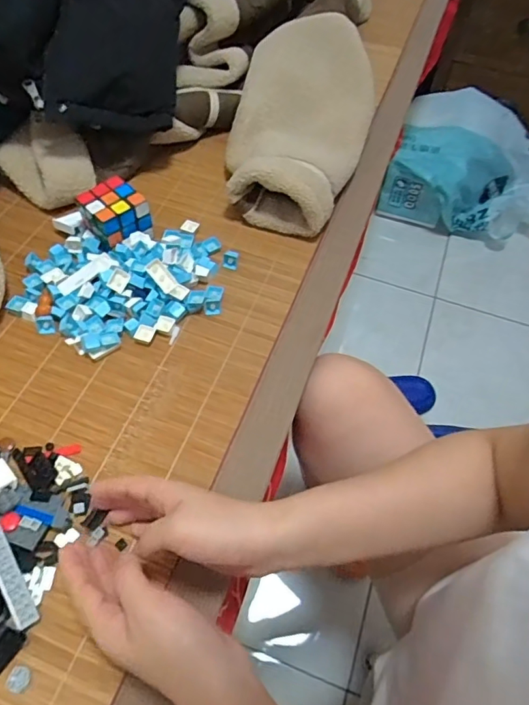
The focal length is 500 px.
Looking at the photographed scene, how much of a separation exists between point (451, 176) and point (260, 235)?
0.748 meters

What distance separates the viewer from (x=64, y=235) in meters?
0.612

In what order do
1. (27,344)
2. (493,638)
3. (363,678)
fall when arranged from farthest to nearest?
(363,678) > (27,344) > (493,638)

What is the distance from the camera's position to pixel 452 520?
37.7 centimetres

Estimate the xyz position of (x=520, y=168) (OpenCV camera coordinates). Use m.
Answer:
(0.686, -0.494, 1.317)

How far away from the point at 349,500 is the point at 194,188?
18.45 inches

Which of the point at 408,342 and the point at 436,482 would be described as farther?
the point at 408,342

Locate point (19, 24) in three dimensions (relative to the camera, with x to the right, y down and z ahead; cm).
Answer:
(-26.5, -35.5, 52.9)

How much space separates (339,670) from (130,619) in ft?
1.938

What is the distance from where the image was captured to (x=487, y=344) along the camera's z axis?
1.129 m

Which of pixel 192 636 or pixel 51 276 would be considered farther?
pixel 51 276

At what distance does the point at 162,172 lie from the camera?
0.679 metres

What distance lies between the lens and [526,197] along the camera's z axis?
1.336 metres

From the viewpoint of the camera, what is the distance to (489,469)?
383 millimetres

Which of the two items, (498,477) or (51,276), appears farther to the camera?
(51,276)

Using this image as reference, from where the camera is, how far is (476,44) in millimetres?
1181

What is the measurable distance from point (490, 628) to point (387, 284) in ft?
3.222

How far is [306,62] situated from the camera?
0.706m

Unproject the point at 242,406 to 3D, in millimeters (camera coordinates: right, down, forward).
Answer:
(-21, 53, 494)

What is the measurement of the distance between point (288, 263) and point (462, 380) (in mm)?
623

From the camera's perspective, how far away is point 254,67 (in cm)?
68.5

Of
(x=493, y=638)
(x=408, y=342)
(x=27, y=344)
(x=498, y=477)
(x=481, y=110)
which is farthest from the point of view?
(x=481, y=110)

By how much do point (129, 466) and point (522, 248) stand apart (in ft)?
3.995
